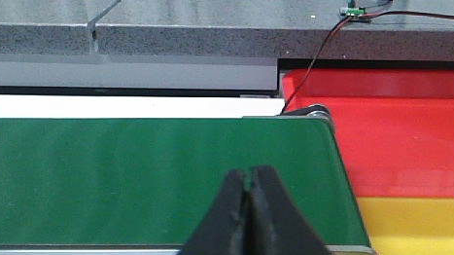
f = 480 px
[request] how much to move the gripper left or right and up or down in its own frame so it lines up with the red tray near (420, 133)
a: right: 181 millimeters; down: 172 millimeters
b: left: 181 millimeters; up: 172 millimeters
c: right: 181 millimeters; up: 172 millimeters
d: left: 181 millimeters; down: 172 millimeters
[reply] a: right: 181 millimeters; down: 172 millimeters
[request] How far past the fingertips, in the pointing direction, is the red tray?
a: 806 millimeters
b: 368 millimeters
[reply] b: 368 millimeters
